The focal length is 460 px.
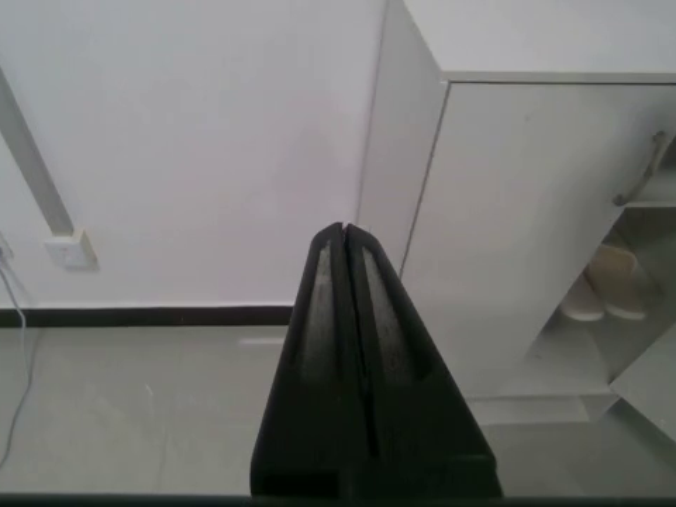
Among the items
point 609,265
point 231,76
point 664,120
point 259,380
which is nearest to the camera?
point 664,120

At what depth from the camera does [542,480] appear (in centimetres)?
108.5

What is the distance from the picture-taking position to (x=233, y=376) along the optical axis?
1.164 meters

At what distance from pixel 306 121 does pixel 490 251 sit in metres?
0.406

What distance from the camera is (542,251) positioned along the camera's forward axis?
67.5 centimetres

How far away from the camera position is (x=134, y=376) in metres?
1.139

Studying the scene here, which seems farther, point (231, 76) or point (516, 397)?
point (516, 397)

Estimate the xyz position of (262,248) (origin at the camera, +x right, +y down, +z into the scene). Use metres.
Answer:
(-0.179, -0.012, 1.070)

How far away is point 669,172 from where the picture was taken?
2.603ft

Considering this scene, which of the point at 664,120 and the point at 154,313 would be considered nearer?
the point at 664,120

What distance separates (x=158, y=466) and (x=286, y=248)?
1.879ft

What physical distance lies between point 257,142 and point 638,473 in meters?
1.154

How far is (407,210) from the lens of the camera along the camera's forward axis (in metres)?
0.615

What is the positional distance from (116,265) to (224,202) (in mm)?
343

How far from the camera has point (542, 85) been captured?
18.75 inches

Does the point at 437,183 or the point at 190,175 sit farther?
the point at 190,175

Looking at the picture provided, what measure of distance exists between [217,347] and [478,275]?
77.0cm

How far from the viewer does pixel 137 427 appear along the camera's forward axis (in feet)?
3.473

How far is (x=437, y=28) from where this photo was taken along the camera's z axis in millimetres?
513

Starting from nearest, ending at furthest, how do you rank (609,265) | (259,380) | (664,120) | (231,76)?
1. (664,120)
2. (231,76)
3. (609,265)
4. (259,380)

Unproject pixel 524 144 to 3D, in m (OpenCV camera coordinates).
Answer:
(0.205, -0.121, 0.528)

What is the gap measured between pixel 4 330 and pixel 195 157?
0.810m

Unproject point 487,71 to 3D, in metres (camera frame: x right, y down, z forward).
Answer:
(0.142, -0.175, 0.453)
